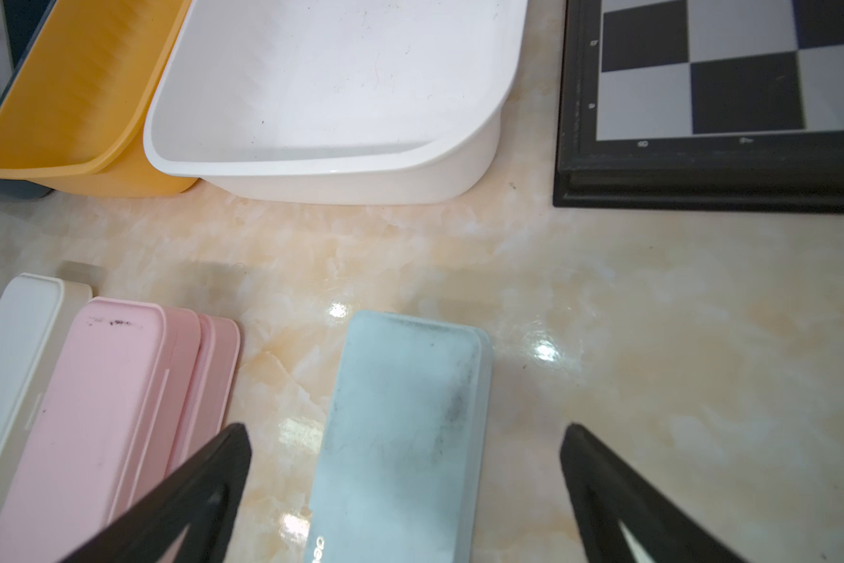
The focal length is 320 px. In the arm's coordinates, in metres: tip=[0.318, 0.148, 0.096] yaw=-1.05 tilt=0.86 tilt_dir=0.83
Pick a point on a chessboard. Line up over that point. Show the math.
Chessboard: at (717, 93)
Going straight down, the gripper lands at: (437, 434)
Error right in the image: about 0.126 m
Error up in the image: about 0.129 m
Image right, in the arm's axes = (cos(yaw), sin(yaw)) = (cos(-1.05), sin(-1.05)) = (0.498, -0.867)
Image up, in the arm's axes = (-sin(yaw), cos(yaw)) = (0.867, 0.498)
Move = error right * image right + error up * image up = 0.126 * (0.498, -0.867) + 0.129 * (0.867, 0.498) = (0.175, -0.045) m
Target = tip + move = (0.318, 0.148) + (0.175, -0.045) = (0.493, 0.103) m
Length of the move = sqrt(0.175^2 + (-0.045)^2) = 0.181 m
Lined up already (within 0.02 m)? 0.181 >= 0.02, so no
